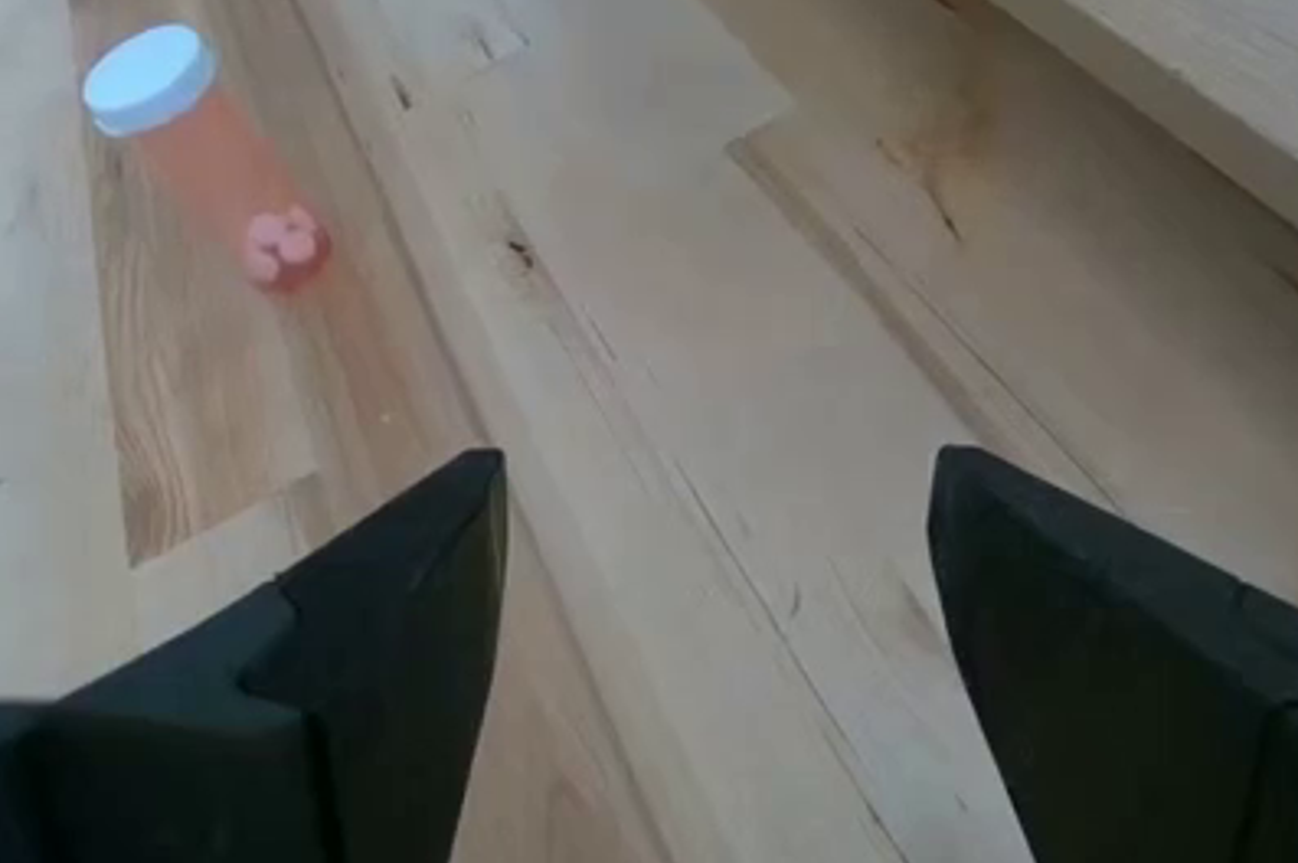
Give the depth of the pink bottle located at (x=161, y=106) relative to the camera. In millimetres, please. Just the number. 216
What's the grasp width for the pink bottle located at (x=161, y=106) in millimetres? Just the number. 25
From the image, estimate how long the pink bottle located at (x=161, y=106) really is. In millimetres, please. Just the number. 67
